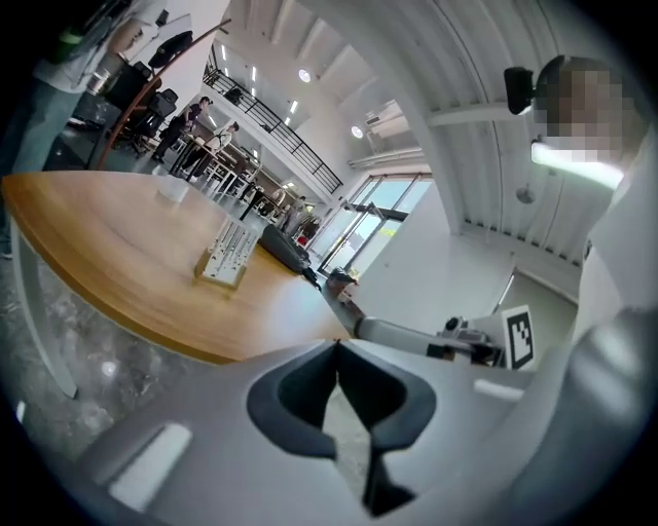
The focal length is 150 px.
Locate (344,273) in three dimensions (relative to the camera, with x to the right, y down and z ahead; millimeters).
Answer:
(308, 250, 3682)

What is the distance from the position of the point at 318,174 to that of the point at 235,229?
642.5 centimetres

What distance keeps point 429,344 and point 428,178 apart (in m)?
5.22

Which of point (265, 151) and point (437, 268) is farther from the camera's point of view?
point (265, 151)

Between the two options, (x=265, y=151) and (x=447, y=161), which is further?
(x=265, y=151)

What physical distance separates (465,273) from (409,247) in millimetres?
1169

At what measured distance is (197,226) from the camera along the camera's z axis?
432 millimetres

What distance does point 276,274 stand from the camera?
616mm

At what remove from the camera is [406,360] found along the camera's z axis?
6.9 cm

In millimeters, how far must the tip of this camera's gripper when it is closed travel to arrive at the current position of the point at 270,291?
416

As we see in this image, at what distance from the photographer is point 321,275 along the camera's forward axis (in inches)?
157.27

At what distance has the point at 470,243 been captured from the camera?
2.06 m

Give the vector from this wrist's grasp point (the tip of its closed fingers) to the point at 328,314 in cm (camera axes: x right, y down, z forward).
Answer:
(-2.3, 16.8, 53.5)

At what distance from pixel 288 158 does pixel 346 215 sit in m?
3.08

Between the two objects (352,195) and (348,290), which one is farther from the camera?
(352,195)

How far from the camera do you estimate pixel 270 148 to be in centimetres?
454.1

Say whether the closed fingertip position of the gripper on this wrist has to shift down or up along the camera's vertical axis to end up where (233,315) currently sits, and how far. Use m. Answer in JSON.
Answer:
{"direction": "down", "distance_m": 0.051}

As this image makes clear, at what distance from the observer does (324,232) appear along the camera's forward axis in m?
4.97

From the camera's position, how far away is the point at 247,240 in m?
0.33

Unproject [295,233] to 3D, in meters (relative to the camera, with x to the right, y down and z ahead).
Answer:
(-1.240, -1.012, 5.160)

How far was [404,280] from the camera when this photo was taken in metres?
2.66

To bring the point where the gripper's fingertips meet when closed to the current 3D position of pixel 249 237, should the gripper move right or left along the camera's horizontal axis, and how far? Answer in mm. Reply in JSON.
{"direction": "left", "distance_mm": 199}

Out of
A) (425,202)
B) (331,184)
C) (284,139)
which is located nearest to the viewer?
(425,202)

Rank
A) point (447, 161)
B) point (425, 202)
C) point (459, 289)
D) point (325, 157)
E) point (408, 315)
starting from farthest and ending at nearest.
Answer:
point (325, 157) → point (425, 202) → point (408, 315) → point (459, 289) → point (447, 161)

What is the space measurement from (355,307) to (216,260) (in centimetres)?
301.5

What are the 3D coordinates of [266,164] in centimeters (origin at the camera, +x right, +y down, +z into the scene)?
(-254.3, -385.4, 521.4)

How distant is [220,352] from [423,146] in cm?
229.5
